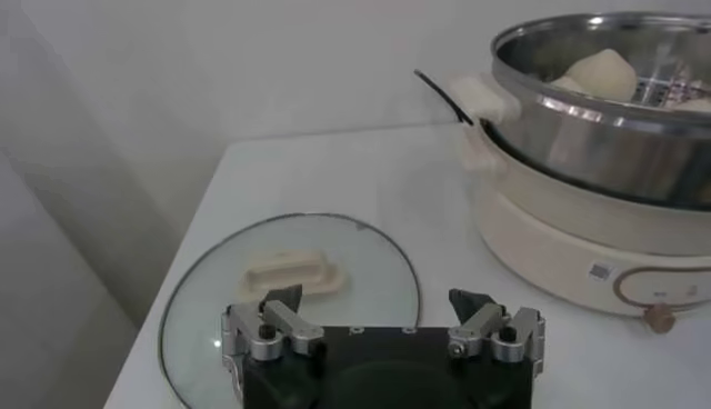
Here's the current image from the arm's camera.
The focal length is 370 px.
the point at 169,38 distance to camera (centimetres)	58.3
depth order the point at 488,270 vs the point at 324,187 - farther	point at 324,187
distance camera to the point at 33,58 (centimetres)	58.6
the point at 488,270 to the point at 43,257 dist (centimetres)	68.3
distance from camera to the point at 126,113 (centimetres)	65.1
